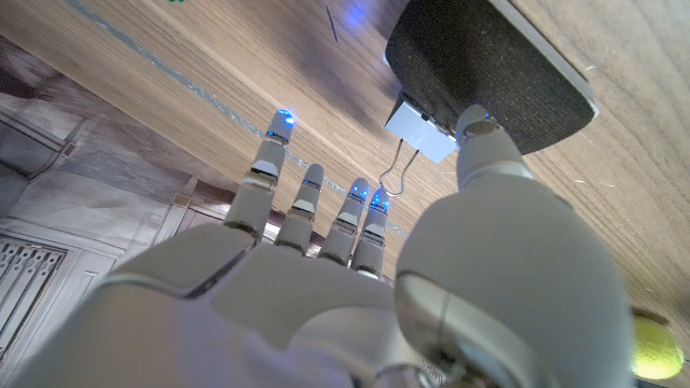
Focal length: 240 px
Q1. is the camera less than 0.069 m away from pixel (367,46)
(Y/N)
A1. N

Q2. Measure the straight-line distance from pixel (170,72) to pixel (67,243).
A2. 0.300 m

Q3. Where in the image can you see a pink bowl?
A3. no pink bowl in view

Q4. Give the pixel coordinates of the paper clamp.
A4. (421,133)

